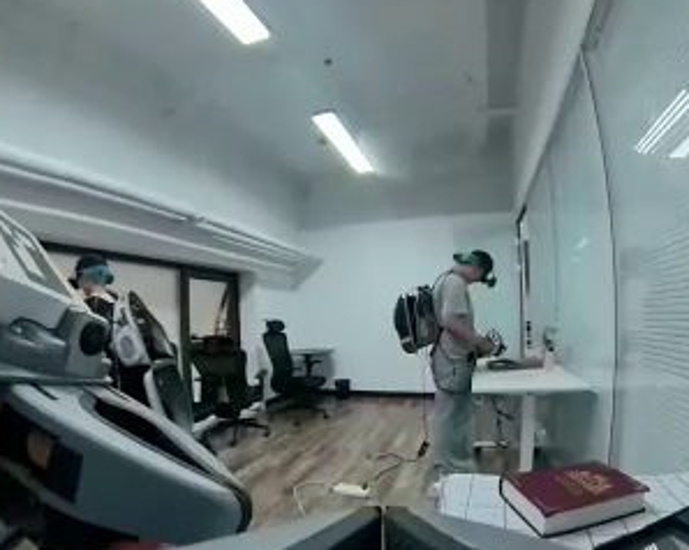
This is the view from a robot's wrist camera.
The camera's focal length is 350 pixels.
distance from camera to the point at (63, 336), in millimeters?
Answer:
It's roughly 150 mm from the lens.
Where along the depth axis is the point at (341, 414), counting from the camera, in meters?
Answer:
About 3.938 m.
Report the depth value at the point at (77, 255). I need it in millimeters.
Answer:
Roughly 2620 mm.
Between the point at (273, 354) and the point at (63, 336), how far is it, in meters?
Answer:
Best guess: 3.982 m.
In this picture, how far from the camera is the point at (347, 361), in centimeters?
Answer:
Roughly 454.4 cm.
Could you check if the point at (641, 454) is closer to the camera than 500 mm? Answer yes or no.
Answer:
No.
